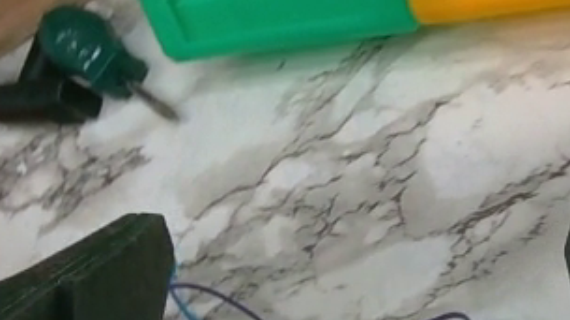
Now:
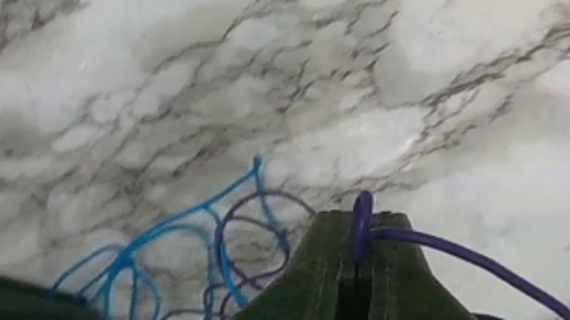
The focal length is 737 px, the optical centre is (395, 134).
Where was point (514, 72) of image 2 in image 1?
[548, 189]
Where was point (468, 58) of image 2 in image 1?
[497, 179]
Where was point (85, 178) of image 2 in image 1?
out of view
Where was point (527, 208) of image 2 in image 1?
out of view
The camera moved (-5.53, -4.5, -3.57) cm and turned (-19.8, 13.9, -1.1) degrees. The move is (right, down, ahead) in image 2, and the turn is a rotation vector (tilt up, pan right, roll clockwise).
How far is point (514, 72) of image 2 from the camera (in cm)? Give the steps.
Same point in image 1: (548, 189)
Lens distortion: small
Corrected for the turn = (548, 189) rotated by (19.8, -13.9, 1.1) degrees = (369, -69)
Shift in x = 369 - 514 = -145 px
Pixels from centre = 369 - 395 = -26 px
Depth = (focal length * move right - pixels from centre * move ahead) / shift = (737 * (-5.53) - (-26) * (-3.57)) / (-145) = (-4075.61 - 92.82) / (-145) = -4168.43 / (-145) = 28.7 cm
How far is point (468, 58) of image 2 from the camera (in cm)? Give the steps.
Same point in image 1: (497, 179)
Lens distortion: small
Corrected for the turn = (497, 179) rotated by (19.8, -13.9, 1.1) degrees = (318, -82)
Shift in x = 318 - 468 = -150 px
Pixels from centre = 318 - 395 = -77 px
Depth = (focal length * move right - pixels from centre * move ahead) / shift = (737 * (-5.53) - (-77) * (-3.57)) / (-150) = (-4075.61 - 274.89) / (-150) = -4350.5 / (-150) = 29.0 cm
